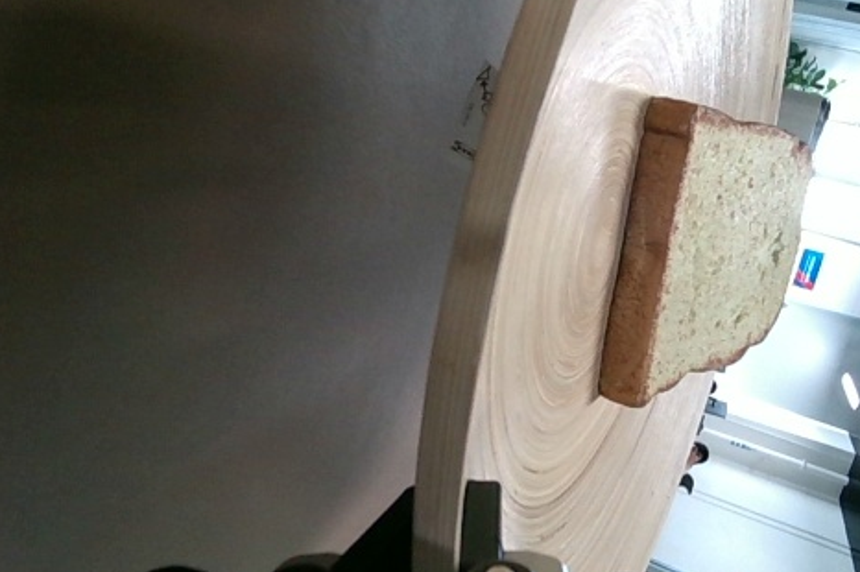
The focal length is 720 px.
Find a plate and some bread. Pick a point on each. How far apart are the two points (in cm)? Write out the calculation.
Plate: pixel (558, 262), depth ≈ 19.0 cm
Bread: pixel (716, 255), depth ≈ 25.5 cm
Offset across the image ≈ 6.3 cm
Depth offset = 25.5 − 19.0 = 6.5 cm
Total distance = √(offset across the image² + depth offset²) = √(6.3² + 6.5²) = 9.1 cm
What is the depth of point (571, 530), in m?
0.24
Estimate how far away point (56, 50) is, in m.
0.14
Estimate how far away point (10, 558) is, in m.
0.17
